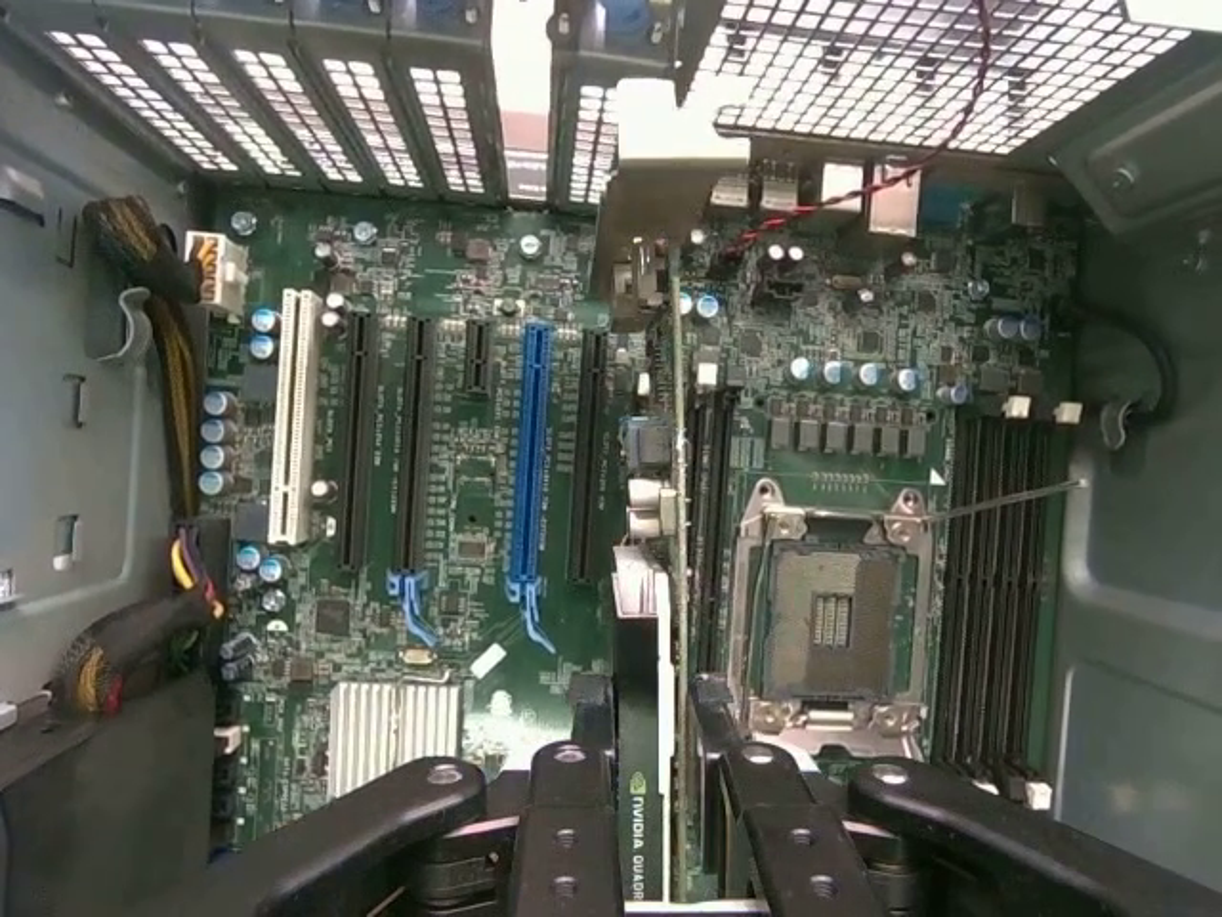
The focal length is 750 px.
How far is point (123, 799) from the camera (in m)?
0.190
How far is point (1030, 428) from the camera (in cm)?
28.3
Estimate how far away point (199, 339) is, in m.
0.255
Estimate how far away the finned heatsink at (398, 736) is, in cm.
25.7
